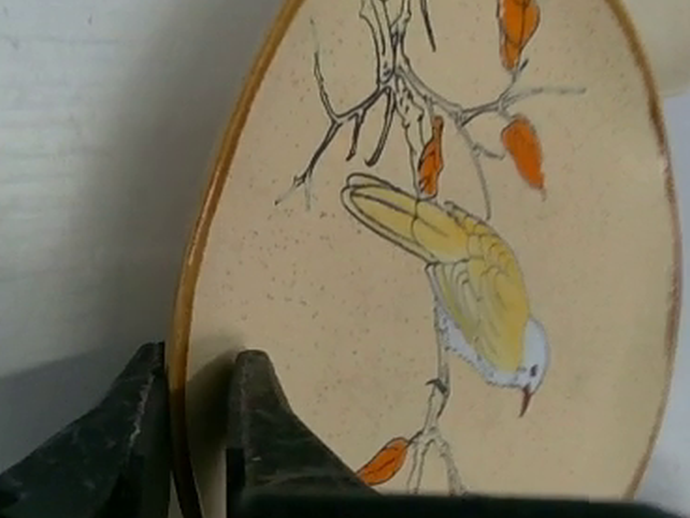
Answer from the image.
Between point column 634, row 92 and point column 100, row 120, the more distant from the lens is point column 634, row 92.
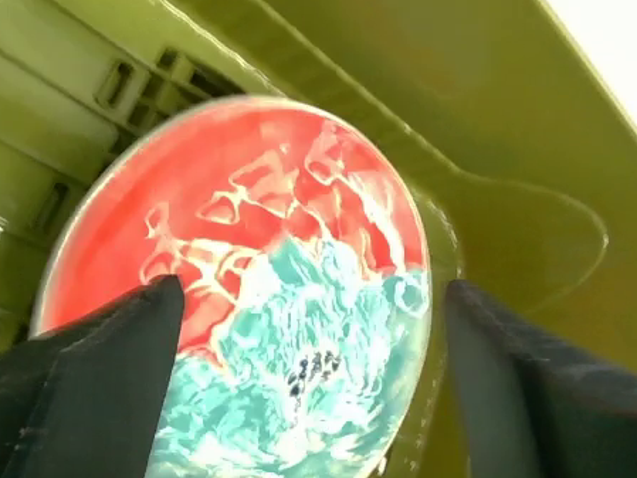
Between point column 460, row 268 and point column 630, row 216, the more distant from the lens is point column 460, row 268.
